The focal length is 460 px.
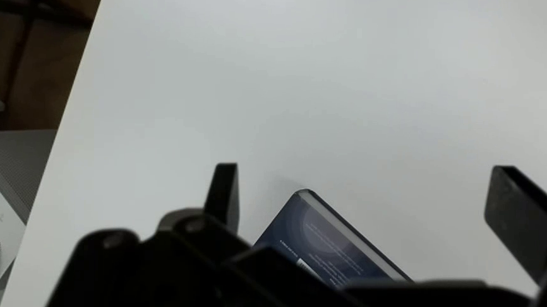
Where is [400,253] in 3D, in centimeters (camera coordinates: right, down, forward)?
(13.1, 10.3, 48.4)

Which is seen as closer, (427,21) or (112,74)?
(427,21)

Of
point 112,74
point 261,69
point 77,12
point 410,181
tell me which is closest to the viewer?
point 410,181

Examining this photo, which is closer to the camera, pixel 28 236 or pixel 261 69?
pixel 261 69

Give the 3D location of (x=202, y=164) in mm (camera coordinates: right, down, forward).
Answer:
(-87, 13, 570)

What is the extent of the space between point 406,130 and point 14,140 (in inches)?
44.21

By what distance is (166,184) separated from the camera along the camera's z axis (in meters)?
0.593

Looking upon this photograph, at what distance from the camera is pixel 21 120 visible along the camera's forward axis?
5.759 ft

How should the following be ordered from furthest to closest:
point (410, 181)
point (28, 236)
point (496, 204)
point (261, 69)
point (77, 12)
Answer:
point (77, 12) → point (28, 236) → point (261, 69) → point (410, 181) → point (496, 204)

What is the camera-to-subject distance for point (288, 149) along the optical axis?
522mm

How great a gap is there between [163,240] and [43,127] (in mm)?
1794

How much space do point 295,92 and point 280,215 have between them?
0.447 feet

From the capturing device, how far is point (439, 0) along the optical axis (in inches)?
17.51

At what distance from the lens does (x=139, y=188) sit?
2.003ft

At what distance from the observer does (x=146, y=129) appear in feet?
1.963

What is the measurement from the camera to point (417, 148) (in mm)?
466

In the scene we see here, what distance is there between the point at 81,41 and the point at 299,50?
1.337 meters

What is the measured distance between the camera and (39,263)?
2.283 ft

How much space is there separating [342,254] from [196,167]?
0.212 m

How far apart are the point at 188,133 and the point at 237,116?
72 millimetres

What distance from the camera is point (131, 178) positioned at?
0.614 meters

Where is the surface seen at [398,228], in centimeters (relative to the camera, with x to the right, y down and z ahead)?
(12.9, 7.7, 48.2)

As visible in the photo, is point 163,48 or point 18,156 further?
point 18,156
